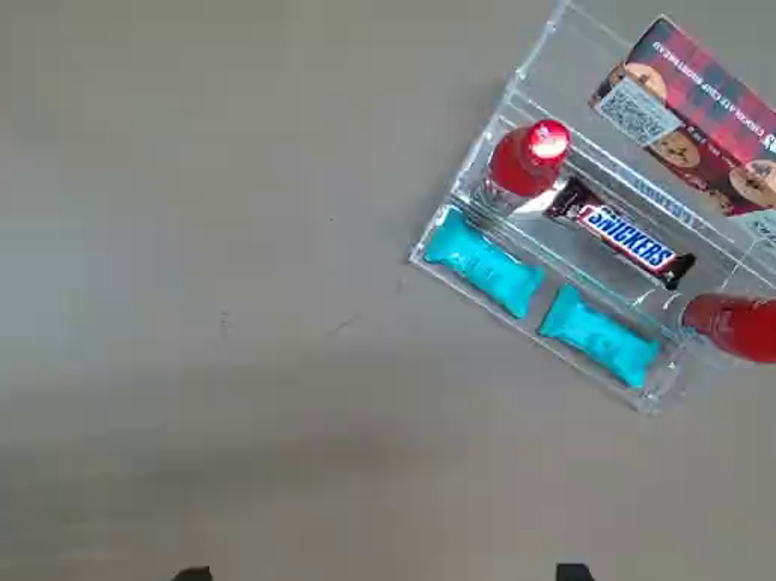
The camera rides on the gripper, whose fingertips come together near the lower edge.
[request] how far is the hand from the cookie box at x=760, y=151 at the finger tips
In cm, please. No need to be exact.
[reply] 38
